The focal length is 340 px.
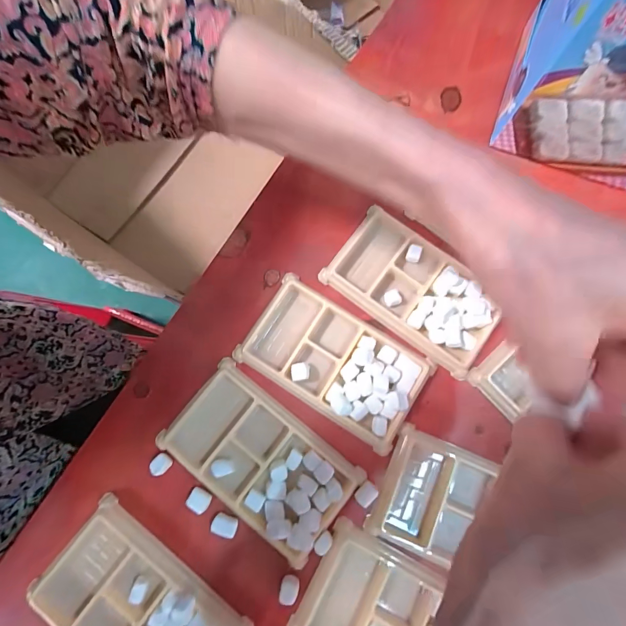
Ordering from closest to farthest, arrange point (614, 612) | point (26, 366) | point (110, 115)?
1. point (614, 612)
2. point (110, 115)
3. point (26, 366)

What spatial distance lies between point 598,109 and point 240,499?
368 mm

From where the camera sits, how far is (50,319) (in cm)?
38.7

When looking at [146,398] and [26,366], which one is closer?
[146,398]

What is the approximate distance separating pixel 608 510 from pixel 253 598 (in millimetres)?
230

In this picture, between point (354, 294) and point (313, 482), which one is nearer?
point (313, 482)

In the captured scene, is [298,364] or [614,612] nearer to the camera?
[614,612]

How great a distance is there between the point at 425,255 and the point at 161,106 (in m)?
0.212

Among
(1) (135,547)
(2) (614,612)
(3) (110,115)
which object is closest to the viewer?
(2) (614,612)

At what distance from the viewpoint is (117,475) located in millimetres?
256

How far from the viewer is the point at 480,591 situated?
4.26 inches

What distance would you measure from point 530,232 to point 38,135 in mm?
253

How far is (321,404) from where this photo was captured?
0.254 meters

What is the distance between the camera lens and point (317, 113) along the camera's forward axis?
0.155 metres

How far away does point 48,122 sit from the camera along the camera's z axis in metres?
0.189

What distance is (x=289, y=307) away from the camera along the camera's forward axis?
0.279 metres

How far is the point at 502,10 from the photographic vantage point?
13.24 inches

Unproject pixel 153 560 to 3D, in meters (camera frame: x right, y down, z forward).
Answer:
(-0.108, 0.169, 0.234)

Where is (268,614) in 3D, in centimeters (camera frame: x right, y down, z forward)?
(-3.1, 20.6, 23.5)

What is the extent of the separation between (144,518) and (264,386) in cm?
12.7

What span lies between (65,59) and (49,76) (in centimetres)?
1.1

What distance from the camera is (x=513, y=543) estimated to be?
0.111 m

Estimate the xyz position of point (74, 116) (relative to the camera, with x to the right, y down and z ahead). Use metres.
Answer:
(-0.132, -0.109, 0.191)
